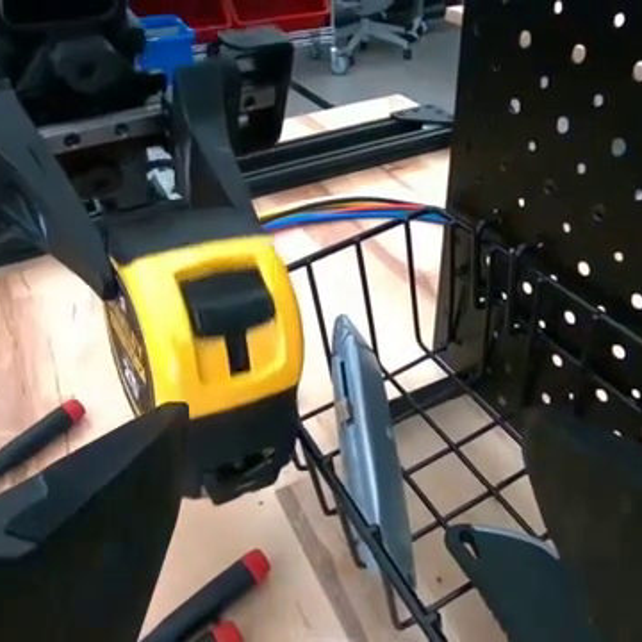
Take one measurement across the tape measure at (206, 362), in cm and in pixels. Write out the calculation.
True size ≈ 8.5 cm
Opposite edges: (199, 239), (214, 500)
Size in the image = √((214 − 199)² + (500 − 239)²) = 261 px
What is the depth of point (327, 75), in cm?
331.3
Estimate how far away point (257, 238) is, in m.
0.18
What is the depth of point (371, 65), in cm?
340.9
